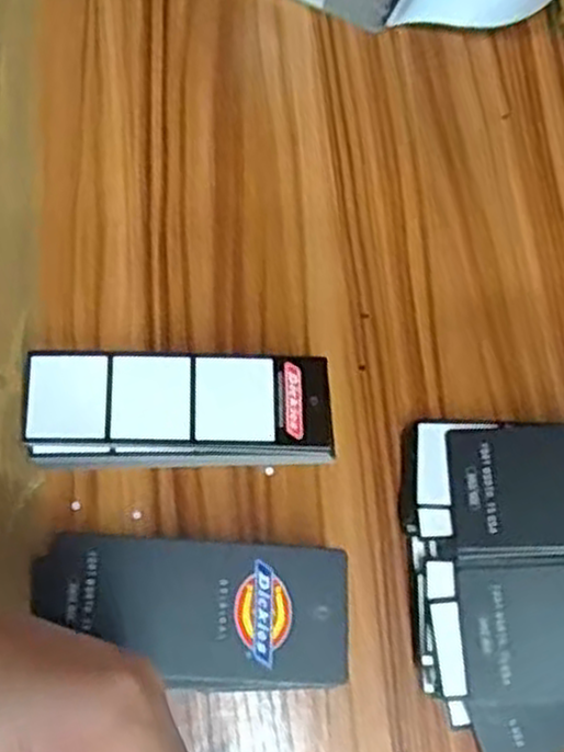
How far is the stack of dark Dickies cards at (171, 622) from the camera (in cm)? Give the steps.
Edges: (31, 604), (348, 624)
True size ≈ 12.0 cm
Size in pixels = √((348 − 31)² + (624 − 604)²) = 318 px
Focal length ≈ 870 px
Distance from the camera = focal length × true size ÷ size in pixels = 870 × 12.0 ÷ 318 = 32.8 cm
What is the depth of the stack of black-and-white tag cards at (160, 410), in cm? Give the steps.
Edges: (22, 410), (332, 410)
True size ≈ 12.6 cm
Size in pixels = 332 − 22 = 310 px
Distance from the camera = focal length × true size ÷ size in pixels = 870 × 12.6 ÷ 310 = 35.4 cm
